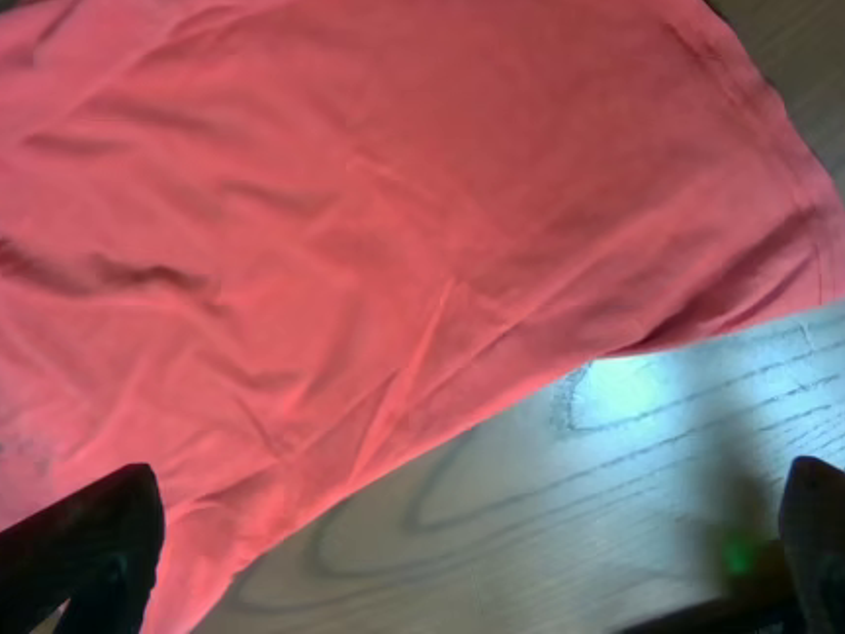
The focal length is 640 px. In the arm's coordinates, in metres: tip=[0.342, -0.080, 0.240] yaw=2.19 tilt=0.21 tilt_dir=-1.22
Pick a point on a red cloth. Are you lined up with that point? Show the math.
Red cloth: at (325, 175)
Where the gripper would land: (566, 172)
Offset right in the image ≈ -0.132 m
Offset up in the image ≈ -0.008 m
Image right, in the arm's axes = (cos(yaw), sin(yaw)) = (cos(2.19), sin(2.19)) = (-0.580, 0.814)
Image up, in the arm's axes = (-sin(yaw), cos(yaw)) = (-0.814, -0.580)
Move = offset right * image right + offset up * image up = -0.132 * (-0.580, 0.814) + (-0.008) * (-0.814, -0.580) = (0.083, -0.103) m
New position = tip + move = (0.342, -0.080) + (0.083, -0.103) = (0.425, -0.183) m
Distance to move = sqrt(0.083^2 + (-0.103)^2) = 0.132 m
Lined up (within 0.02 m)? 0.132 >= 0.02, so no
